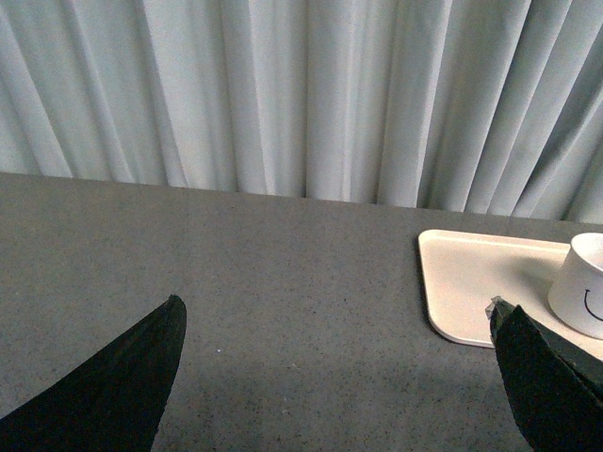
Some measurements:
Q1. depth from camera for the mug @ <583, 285>
Answer in a sentence. If something is missing from the image, reply "NOT_FOUND".
A1. The distance from the camera to the mug @ <583, 285> is 0.389 m.

Q2. The surface at <406, 39> or the surface at <379, 336>: which one is farther away from the camera? Answer in a sentence.
A2. When the surface at <406, 39> and the surface at <379, 336> are compared by camera distance, the farther is the surface at <406, 39>.

